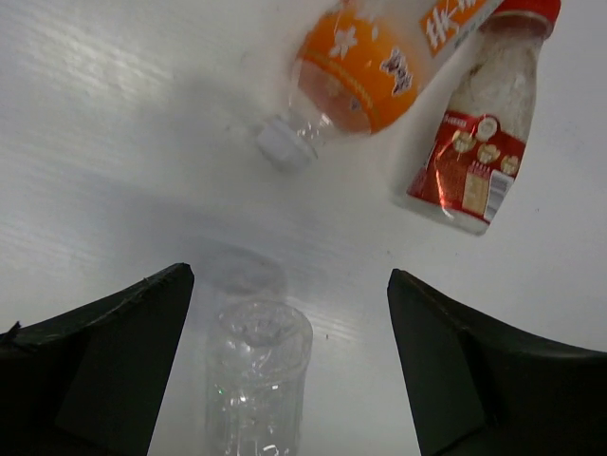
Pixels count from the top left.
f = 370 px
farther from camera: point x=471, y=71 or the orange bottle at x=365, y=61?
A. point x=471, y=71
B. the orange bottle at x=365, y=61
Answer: A.
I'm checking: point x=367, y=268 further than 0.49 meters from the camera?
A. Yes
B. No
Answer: B.
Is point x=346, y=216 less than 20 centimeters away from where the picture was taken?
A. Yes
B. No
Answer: B.
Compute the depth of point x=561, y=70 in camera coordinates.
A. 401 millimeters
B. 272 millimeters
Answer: B.
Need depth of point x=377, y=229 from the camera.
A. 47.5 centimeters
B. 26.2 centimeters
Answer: B.
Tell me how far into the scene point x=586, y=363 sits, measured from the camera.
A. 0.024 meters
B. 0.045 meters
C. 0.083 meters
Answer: B.
